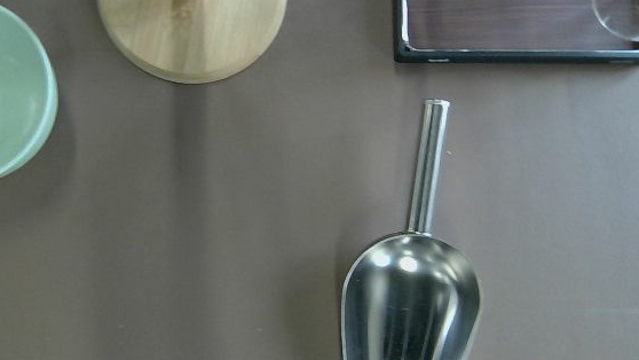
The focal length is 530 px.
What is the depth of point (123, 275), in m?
0.41
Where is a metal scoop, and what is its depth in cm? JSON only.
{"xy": [411, 299], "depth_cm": 38.7}
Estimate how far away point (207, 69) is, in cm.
41.2
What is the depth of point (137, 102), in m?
0.42
